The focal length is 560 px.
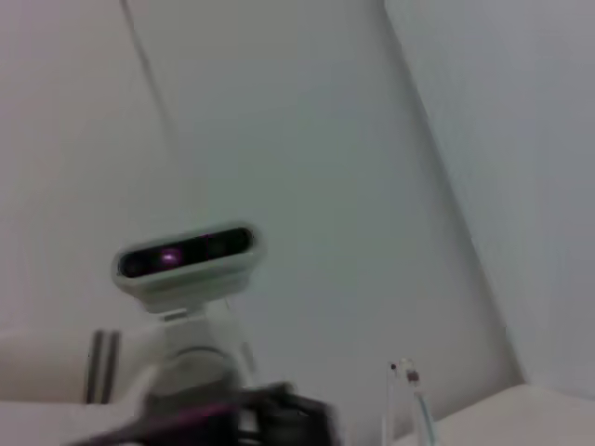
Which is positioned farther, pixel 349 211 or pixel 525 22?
pixel 349 211

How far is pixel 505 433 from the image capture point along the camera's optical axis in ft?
2.336

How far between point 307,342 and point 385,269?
15.5cm

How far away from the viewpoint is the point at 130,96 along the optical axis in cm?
76.1

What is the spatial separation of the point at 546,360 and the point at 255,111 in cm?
55.3

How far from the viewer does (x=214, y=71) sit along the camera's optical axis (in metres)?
0.784

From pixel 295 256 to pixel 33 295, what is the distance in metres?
0.343

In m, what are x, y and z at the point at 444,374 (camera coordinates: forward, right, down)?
(0.826, 0.206, 0.219)

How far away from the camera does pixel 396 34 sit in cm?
84.8

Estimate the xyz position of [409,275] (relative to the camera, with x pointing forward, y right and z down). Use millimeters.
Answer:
(828, 156, 74)

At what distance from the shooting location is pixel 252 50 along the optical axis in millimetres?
798

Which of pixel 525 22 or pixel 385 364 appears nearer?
pixel 525 22

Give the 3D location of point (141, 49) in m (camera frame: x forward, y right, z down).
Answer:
(0.766, -0.218, -0.237)

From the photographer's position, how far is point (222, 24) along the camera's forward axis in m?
0.787

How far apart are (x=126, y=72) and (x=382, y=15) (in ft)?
1.246

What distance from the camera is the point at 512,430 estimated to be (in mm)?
711

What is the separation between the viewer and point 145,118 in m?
0.764

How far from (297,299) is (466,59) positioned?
1.292 ft

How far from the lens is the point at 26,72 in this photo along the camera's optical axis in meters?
0.744

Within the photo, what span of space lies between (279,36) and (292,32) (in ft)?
0.068

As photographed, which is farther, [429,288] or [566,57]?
[429,288]
